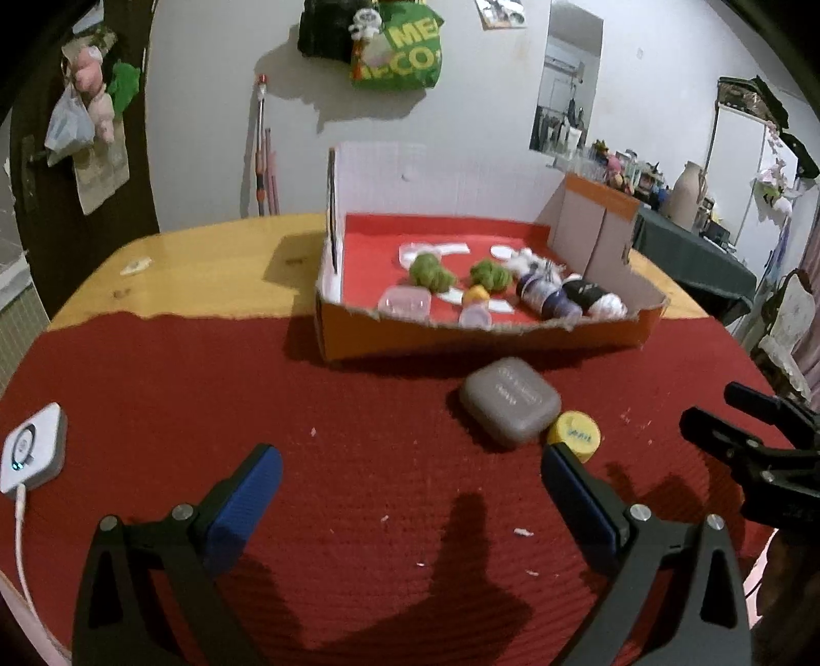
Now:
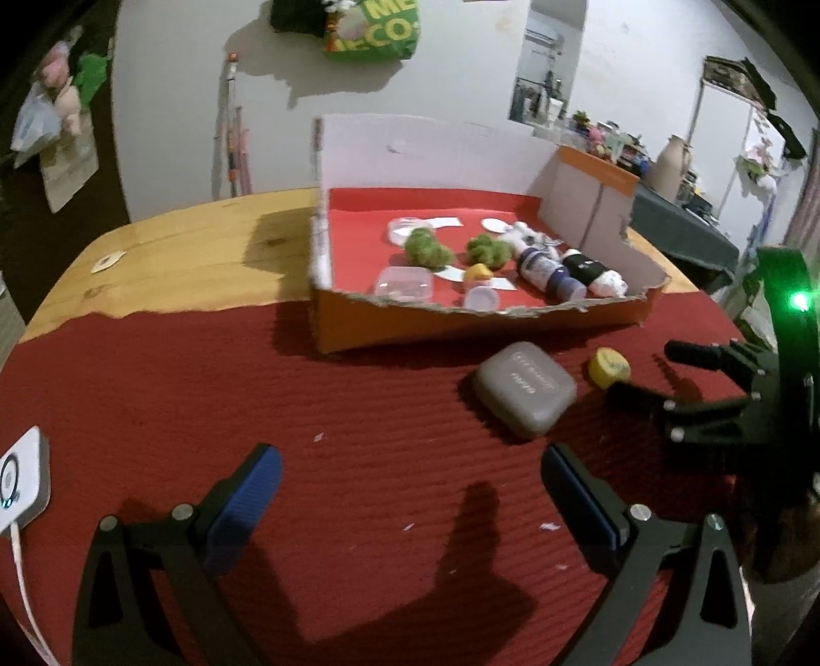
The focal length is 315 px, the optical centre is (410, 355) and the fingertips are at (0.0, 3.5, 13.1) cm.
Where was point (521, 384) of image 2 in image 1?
[504, 395]
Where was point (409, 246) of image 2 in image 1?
[413, 268]
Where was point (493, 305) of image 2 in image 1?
[485, 323]
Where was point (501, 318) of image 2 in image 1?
[486, 333]
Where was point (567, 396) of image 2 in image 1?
[550, 409]
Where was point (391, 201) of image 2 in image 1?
[404, 226]
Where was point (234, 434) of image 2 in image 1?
[238, 435]
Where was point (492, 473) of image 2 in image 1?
[474, 480]
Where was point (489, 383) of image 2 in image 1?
[474, 394]
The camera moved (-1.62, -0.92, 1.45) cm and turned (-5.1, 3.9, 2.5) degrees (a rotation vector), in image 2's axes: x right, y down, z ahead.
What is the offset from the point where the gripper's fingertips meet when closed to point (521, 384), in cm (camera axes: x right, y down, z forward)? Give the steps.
Same point in image 1: (504, 395)
Lens distortion: small
Corrected for the turn = (504, 395) rotated by (5.1, -3.9, -2.5) degrees = (482, 363)
Shift in x = 482 - 521 = -39 px
Pixels from centre = 482 - 410 = 72 px
Depth = (focal length * move right - pixels from centre * move ahead) / shift = (315 * (-1.62) - 72 * 1.45) / (-39) = (-510.3 - 104.4) / (-39) = -614.7 / (-39) = 15.8 cm
Right of the camera ~ 5.8 cm
Down from the camera ~ 1.5 cm
From the fingertips = (right, down, depth) - fingertips = (5.8, 1.5, 15.8) - (0.0, 3.5, 13.1) = (5.8, -2.0, 2.7) cm
Is that point where the fingertips would close? no
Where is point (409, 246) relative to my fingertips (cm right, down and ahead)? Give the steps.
Same point in image 1: (413, 268)
Lens distortion: small
Corrected for the turn = (413, 268) rotated by (5.1, -3.9, -2.5) degrees = (387, 237)
Shift in x = 387 - 409 = -22 px
Pixels from centre = 387 - 410 = -23 px
Depth = (focal length * move right - pixels from centre * move ahead) / shift = (315 * (-1.62) - (-23) * 1.45) / (-22) = (-510.3 - (-33.35)) / (-22) = -476.95 / (-22) = 21.7 cm
Right of the camera ~ -0.1 cm
Down from the camera ~ -7.9 cm
From the fingertips = (right, down, depth) - fingertips = (-0.1, -7.9, 21.7) - (0.0, 3.5, 13.1) = (-0.1, -11.4, 8.6) cm
Is that point where the fingertips would close? no
